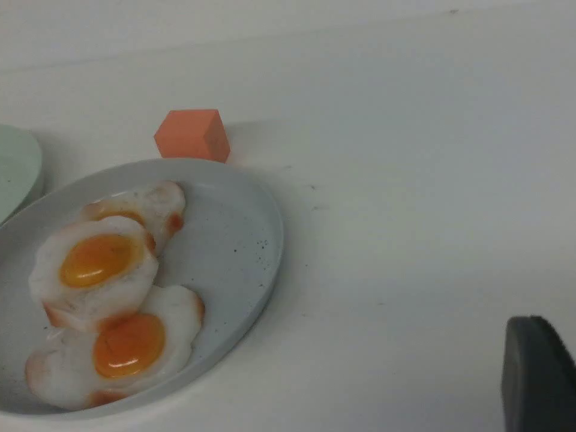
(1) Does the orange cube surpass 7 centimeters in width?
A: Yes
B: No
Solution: B
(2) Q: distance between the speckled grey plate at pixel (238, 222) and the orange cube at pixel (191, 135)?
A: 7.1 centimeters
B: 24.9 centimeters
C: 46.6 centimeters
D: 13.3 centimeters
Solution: A
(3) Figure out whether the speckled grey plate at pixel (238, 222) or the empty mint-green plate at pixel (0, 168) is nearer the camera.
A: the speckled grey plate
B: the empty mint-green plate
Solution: A
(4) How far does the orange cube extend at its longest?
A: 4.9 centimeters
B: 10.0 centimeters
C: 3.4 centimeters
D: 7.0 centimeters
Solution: A
